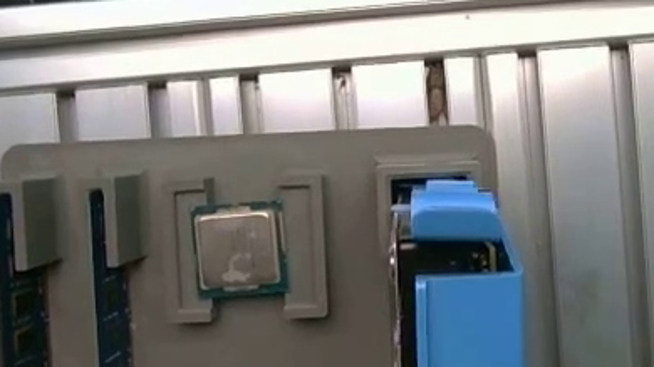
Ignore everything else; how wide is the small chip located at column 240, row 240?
3.3 centimetres.
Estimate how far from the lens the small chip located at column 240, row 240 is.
26.6 centimetres.
